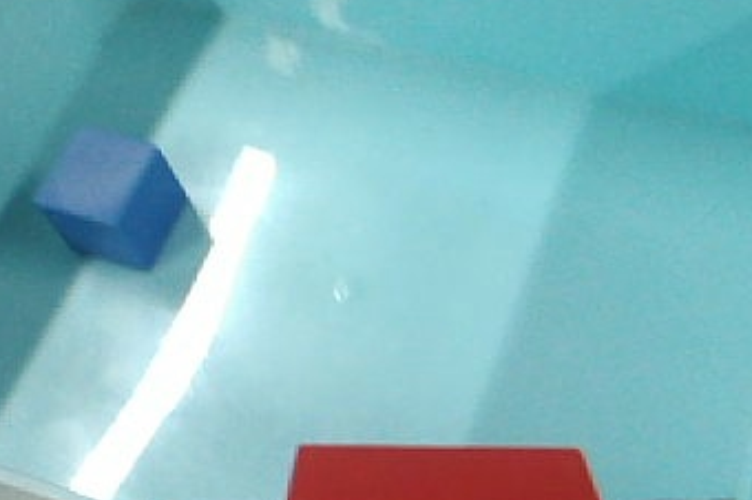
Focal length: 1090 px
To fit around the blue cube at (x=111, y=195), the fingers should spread 4.6 cm.
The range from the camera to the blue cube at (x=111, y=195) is 38.0 cm.
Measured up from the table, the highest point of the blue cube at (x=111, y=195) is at 4.4 cm.
